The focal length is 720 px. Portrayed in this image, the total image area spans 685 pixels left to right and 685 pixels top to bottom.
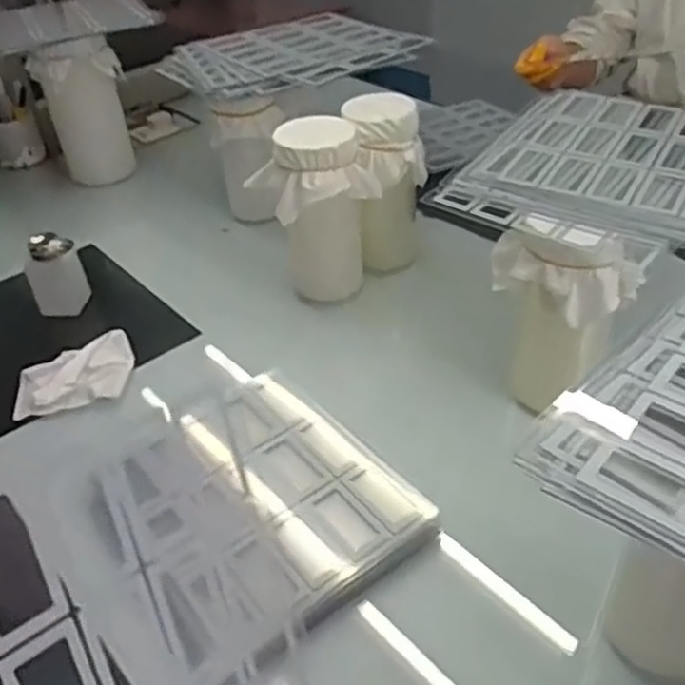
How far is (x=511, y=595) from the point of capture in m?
1.092

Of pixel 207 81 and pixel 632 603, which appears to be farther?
pixel 207 81

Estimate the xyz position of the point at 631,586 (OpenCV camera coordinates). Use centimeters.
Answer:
(21.2, 17.9, 52.5)

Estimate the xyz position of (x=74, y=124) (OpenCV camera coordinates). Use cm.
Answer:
(-46.3, -37.8, 124.0)

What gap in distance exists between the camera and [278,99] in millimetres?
1054

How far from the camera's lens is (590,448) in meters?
0.383

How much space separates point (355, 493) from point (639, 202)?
0.374 m

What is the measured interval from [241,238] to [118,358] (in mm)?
321

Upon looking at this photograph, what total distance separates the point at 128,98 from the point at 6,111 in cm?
27.0

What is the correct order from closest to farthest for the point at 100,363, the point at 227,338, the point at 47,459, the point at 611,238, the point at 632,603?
1. the point at 632,603
2. the point at 611,238
3. the point at 47,459
4. the point at 100,363
5. the point at 227,338

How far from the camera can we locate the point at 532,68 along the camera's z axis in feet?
3.699

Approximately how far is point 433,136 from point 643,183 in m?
0.704

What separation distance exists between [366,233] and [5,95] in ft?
2.778

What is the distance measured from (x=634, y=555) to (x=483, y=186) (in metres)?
0.367

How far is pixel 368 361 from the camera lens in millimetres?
1037

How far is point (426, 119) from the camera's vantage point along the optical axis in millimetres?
1391

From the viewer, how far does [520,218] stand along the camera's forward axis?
0.667 m

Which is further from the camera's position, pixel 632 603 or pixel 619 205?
pixel 619 205

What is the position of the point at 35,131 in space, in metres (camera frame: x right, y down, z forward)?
(-0.603, -0.414, 1.408)

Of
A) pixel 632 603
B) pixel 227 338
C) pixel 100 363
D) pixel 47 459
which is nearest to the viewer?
pixel 632 603

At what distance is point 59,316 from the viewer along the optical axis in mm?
973

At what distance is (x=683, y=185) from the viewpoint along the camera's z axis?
67.5 cm
